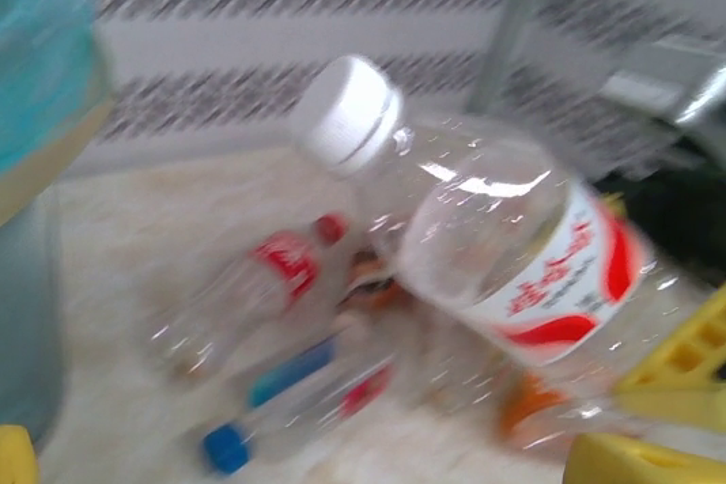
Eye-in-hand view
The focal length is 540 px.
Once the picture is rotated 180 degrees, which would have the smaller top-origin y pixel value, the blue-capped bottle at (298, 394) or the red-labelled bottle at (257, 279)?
the blue-capped bottle
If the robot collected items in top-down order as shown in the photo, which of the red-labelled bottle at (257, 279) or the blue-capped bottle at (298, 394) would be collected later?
the blue-capped bottle
